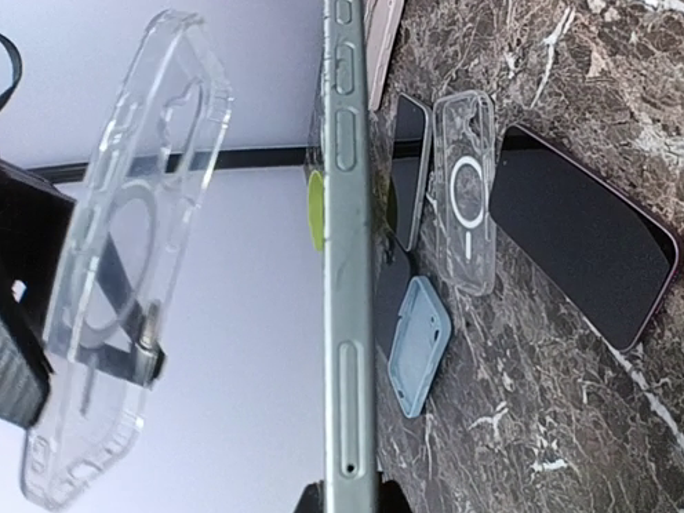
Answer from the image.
Of the point at x=430, y=36 and the point at x=378, y=0, nearest the camera position is the point at x=430, y=36.
Of the point at x=509, y=476 and the point at x=455, y=440, nearest the camera position is the point at x=509, y=476.
Of the point at x=593, y=477 and the point at x=435, y=364, nearest the camera position is the point at x=593, y=477.
The point at x=13, y=8 sits 579 millimetres from the camera.
A string stretched from the point at x=509, y=476 to the point at x=593, y=477 would measure 98 millimetres.
